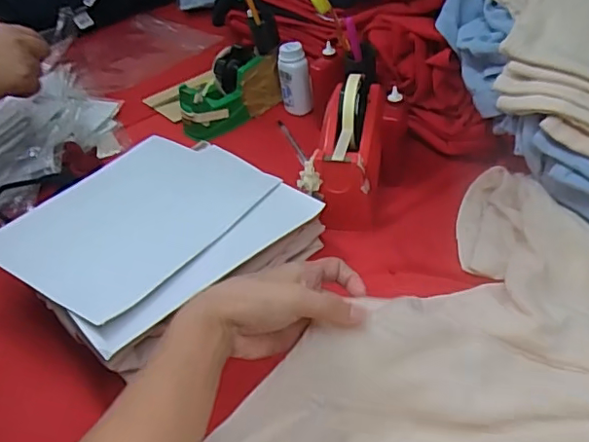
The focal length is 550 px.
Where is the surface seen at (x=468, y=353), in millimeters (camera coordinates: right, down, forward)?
(145, 111, 455)

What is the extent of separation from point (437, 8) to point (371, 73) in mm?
117

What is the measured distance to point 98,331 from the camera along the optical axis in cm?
46.6

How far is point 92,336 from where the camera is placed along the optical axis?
46.4cm

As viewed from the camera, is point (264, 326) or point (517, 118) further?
point (517, 118)

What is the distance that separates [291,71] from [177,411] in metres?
0.548

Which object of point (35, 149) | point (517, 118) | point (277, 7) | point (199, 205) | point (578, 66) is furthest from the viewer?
point (277, 7)

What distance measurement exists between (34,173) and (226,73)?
0.966 feet

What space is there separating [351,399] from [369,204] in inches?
9.61

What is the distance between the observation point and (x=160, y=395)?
12.73 inches

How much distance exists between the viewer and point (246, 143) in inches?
30.07

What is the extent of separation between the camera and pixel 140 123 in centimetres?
86.1

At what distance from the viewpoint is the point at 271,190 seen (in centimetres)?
60.2

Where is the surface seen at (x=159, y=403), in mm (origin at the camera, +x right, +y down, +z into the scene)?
(-79, 106, 321)

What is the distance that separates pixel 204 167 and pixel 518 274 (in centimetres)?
36.6

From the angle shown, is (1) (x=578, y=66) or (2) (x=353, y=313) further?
(1) (x=578, y=66)

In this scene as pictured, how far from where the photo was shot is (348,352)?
1.365ft

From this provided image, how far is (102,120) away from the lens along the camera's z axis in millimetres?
835

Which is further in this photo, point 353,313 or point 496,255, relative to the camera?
point 496,255

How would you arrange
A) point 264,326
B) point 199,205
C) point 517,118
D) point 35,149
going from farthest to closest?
point 35,149
point 199,205
point 517,118
point 264,326

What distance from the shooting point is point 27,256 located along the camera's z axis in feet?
1.750

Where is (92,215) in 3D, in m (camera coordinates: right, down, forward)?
(-0.219, -0.006, 0.602)

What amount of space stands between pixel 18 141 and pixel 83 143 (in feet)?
0.264
